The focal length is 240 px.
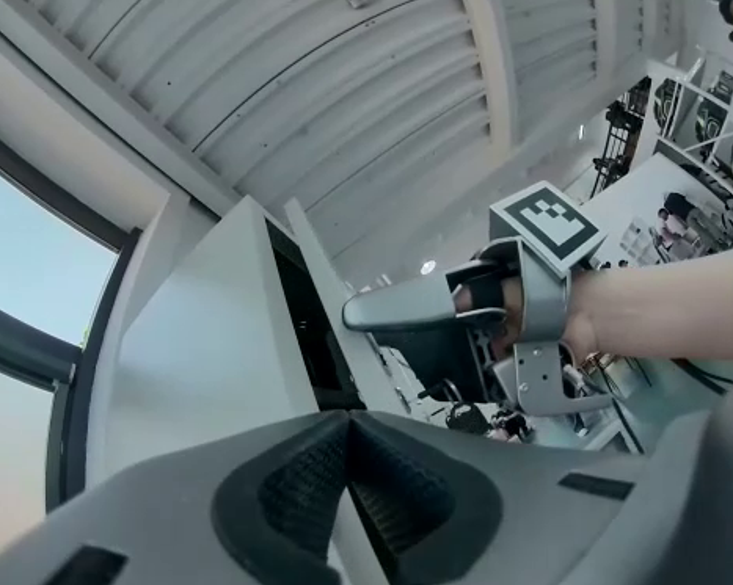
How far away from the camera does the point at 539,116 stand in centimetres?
154.2

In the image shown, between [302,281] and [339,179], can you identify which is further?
[339,179]

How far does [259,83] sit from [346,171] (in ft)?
2.293

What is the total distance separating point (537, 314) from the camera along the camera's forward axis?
0.116 meters

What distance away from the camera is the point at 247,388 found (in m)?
0.141

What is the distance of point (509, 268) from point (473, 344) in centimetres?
5.8

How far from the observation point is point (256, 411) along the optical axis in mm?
133

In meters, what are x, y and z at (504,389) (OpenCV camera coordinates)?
(0.081, 0.057, 0.124)

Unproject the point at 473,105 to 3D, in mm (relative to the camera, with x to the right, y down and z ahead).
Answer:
(779, -1313, 1354)

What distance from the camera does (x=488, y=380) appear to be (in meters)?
0.155

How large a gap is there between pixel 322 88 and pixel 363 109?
0.853 feet

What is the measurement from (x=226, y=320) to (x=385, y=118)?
1499 mm

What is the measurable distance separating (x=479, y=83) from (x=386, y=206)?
111.6 cm

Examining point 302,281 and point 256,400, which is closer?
point 256,400

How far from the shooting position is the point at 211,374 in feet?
0.513

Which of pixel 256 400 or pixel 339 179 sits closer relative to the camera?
pixel 256 400

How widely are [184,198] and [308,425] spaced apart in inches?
46.41

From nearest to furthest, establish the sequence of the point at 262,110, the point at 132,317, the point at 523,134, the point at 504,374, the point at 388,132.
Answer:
the point at 504,374 < the point at 132,317 < the point at 262,110 < the point at 388,132 < the point at 523,134

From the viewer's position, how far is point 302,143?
3.741 ft

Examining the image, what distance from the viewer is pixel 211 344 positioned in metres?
0.172

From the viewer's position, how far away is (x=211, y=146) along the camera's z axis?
935 millimetres

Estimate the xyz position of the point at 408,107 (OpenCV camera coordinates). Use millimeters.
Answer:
(274, -1117, 1212)

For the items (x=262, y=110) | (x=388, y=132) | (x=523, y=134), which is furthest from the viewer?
(x=523, y=134)
